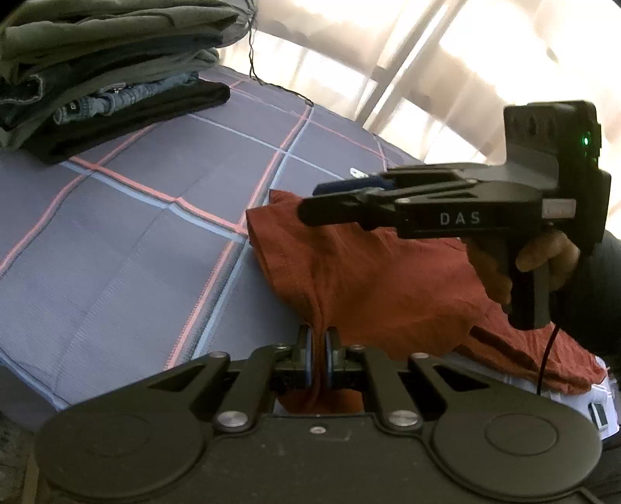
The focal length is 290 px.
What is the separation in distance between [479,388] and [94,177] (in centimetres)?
26.9

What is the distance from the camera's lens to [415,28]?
0.437 metres

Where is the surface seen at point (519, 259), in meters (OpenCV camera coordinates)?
(0.129, -0.004, 0.152)

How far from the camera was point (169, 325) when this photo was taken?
0.462ft

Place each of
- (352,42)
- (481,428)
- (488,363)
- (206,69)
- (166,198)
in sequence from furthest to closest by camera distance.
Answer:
(352,42) > (206,69) > (488,363) > (166,198) > (481,428)

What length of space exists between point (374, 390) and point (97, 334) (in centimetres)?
13.9

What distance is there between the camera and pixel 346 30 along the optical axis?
458 millimetres

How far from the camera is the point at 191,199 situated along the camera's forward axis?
0.673ft

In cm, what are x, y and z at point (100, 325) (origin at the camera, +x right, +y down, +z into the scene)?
(-11.7, 3.2, 11.9)

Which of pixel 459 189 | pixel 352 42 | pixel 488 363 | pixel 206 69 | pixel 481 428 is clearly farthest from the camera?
pixel 352 42

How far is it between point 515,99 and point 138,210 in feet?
2.565

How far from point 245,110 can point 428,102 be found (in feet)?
1.460

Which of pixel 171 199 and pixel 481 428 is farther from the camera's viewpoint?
pixel 171 199

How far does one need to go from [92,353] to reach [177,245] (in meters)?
0.091

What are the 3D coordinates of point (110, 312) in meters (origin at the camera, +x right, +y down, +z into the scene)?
(-0.114, 0.026, 0.126)

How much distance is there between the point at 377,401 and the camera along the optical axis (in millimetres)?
67

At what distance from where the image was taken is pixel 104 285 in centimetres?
13.3

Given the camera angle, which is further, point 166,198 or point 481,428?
point 166,198

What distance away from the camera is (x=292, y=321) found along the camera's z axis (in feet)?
0.588

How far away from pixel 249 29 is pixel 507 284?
59.2 centimetres

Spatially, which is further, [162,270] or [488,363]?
[488,363]

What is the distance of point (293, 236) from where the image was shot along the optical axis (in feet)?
0.615

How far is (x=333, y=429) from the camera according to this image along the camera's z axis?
0.056 metres
